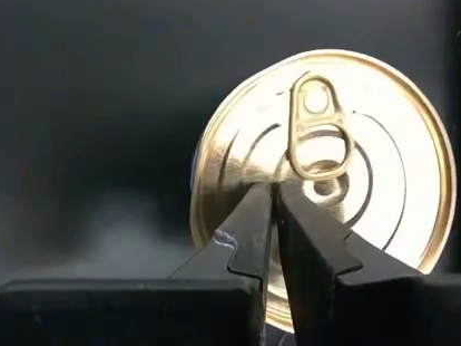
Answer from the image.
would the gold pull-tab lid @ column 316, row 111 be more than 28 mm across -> No
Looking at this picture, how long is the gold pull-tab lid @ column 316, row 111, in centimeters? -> 3.1
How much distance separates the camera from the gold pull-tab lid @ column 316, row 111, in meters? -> 0.107
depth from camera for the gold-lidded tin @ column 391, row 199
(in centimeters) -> 11.0
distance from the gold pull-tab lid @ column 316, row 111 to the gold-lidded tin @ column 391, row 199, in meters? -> 0.035
